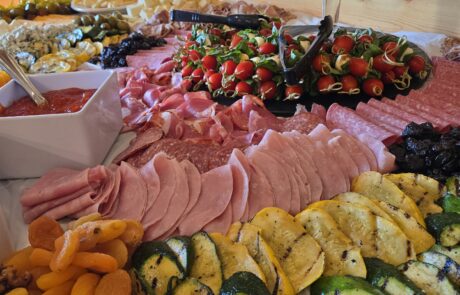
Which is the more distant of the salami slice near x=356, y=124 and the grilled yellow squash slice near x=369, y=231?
the salami slice
